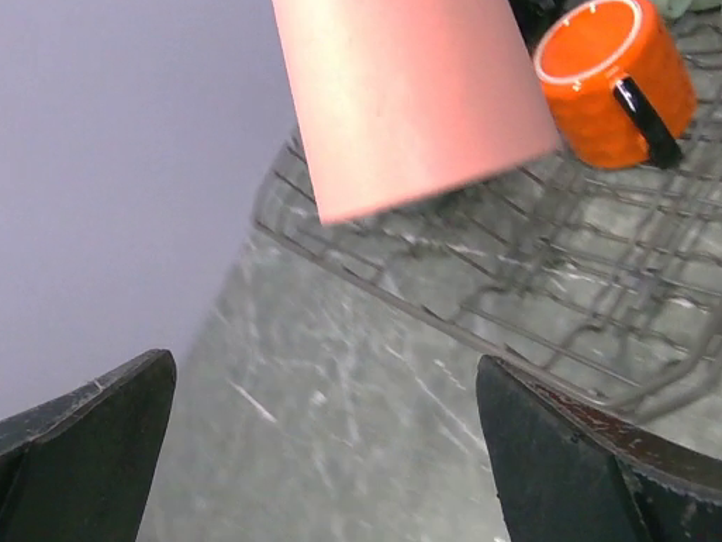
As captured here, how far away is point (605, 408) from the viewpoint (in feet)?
1.183

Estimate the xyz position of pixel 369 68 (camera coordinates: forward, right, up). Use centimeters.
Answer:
(16.7, 0.2, 6.0)

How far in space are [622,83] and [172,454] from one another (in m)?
0.592

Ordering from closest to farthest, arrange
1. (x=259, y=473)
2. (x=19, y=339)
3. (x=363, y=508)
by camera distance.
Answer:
(x=363, y=508) < (x=259, y=473) < (x=19, y=339)

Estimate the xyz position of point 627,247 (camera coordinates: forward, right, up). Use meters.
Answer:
(0.400, 0.187, 0.016)

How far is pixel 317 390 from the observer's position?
535 mm

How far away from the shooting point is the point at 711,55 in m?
0.427

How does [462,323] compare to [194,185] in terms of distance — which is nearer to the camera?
[462,323]

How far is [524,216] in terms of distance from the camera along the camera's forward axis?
47.0 centimetres

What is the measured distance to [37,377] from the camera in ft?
2.004

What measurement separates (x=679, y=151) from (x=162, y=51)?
531 millimetres

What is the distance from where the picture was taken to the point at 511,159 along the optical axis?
0.548 feet

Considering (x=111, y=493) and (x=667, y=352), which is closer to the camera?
(x=111, y=493)

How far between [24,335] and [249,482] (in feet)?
1.008

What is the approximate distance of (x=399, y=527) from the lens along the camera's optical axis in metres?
0.414

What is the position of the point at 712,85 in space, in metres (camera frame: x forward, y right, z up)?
(0.415, 0.252, 0.133)

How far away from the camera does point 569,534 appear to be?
93 millimetres

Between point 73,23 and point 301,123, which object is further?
point 73,23

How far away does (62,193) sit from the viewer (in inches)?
23.18

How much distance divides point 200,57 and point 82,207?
0.225 m

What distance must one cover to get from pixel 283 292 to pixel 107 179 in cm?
23.8

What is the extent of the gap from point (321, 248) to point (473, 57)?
470 millimetres

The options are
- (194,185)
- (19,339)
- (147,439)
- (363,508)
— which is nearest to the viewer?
(147,439)
